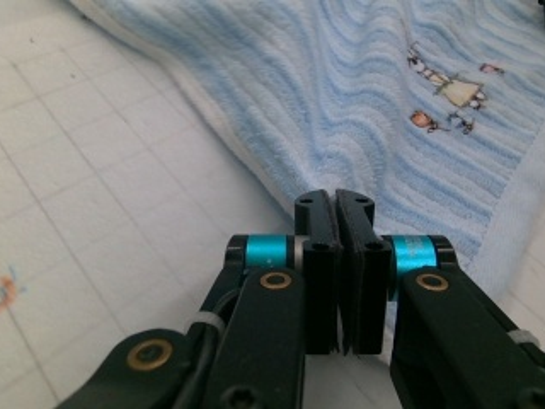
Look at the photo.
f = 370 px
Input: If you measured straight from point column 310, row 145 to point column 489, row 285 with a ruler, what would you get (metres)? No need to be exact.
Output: 0.08 m
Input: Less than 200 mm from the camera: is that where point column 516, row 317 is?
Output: yes
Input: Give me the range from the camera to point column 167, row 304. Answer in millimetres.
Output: 111 mm
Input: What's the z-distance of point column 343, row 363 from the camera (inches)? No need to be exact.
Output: 4 in
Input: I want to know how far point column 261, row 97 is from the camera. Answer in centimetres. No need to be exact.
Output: 16 cm
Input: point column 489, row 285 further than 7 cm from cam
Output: yes
